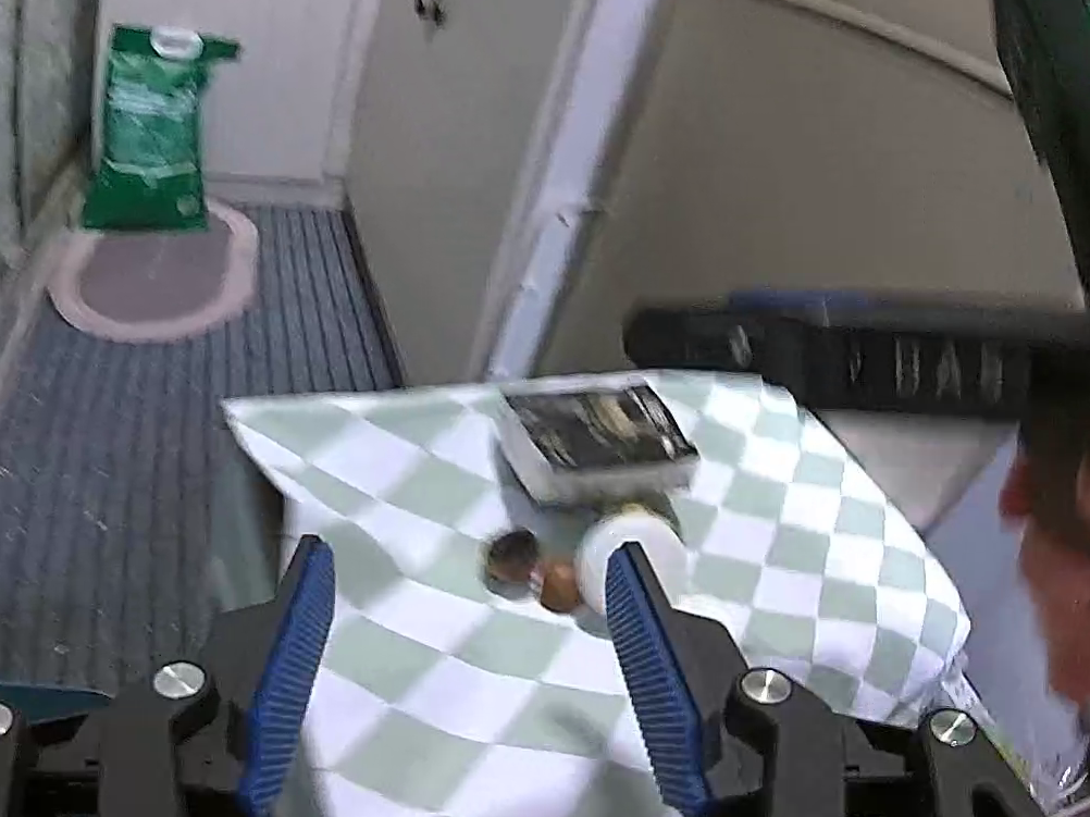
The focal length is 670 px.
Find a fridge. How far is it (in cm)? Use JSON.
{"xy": [856, 23], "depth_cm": 31.1}
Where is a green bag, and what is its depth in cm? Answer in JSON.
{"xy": [144, 143], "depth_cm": 114.1}
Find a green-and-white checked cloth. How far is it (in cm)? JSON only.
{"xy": [475, 741], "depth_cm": 17.3}
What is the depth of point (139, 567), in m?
0.666
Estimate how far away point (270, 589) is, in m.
0.224
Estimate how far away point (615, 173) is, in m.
0.601
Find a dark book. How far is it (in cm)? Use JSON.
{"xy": [595, 431], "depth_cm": 26.6}
